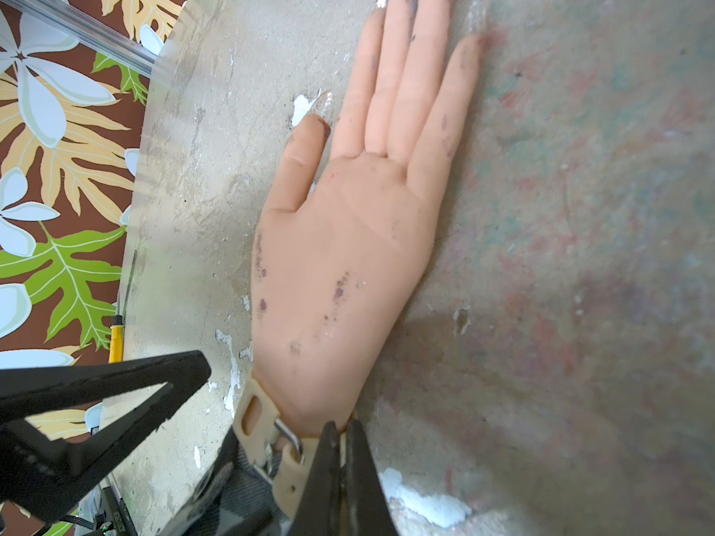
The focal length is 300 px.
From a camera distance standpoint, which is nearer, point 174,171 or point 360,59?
point 360,59

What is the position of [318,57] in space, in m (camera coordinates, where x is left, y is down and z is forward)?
(0.027, -0.133, 0.202)

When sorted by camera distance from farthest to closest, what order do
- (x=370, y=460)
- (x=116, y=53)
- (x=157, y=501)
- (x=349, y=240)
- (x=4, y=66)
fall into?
(x=116, y=53), (x=4, y=66), (x=157, y=501), (x=349, y=240), (x=370, y=460)

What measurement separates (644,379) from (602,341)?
0.46 inches

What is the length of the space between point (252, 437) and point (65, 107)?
77.7 centimetres

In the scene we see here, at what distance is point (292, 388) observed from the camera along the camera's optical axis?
0.352 ft

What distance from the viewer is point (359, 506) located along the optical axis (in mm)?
64

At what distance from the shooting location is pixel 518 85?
0.114m

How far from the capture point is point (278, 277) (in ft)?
0.399

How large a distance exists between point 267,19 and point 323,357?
29.1 centimetres

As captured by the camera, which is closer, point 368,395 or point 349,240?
point 349,240

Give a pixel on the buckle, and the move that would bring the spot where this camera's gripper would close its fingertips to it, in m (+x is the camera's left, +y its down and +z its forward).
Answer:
(287,433), offset (0.018, 0.002, 0.005)

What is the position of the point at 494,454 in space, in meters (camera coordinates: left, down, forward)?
(-0.046, 0.058, 0.105)

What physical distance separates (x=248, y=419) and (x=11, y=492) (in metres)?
0.084

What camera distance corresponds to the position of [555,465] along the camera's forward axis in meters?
0.094

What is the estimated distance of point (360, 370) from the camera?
0.359 feet

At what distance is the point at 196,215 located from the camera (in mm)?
321

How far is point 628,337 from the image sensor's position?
8.7 cm
